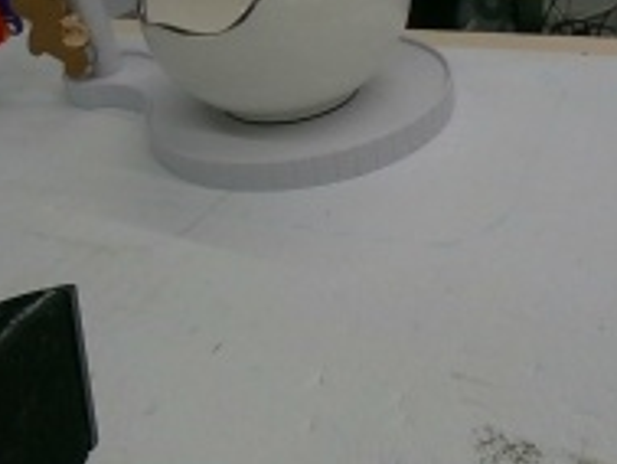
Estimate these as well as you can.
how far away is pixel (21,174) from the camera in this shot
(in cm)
39
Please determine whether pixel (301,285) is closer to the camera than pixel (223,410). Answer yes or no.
no
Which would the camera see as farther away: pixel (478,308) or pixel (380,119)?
pixel (380,119)
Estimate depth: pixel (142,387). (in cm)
24
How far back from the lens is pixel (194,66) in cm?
33
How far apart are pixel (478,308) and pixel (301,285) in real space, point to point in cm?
7
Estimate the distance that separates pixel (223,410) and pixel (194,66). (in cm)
17
